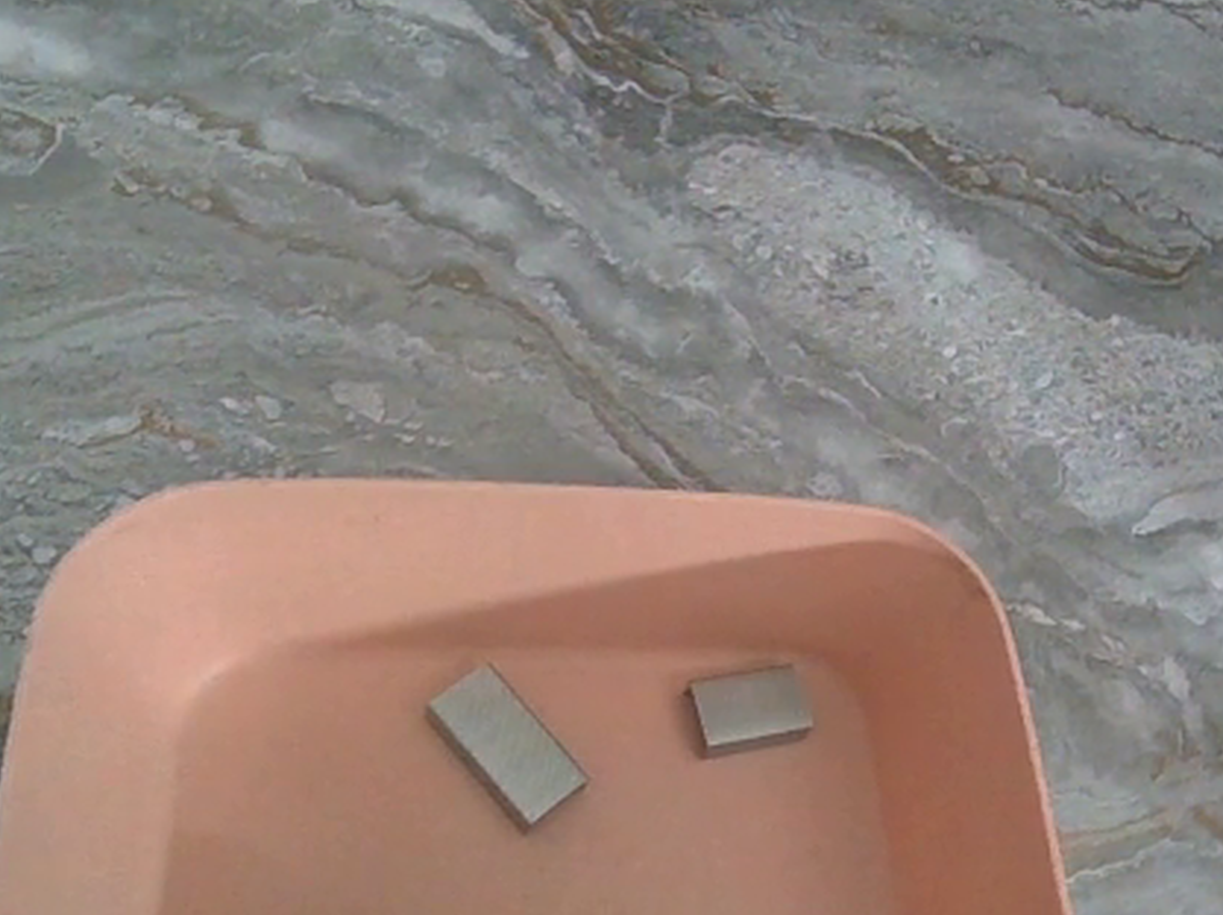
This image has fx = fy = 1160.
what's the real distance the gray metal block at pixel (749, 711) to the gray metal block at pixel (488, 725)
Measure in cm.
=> 4
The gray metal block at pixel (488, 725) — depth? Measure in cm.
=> 18
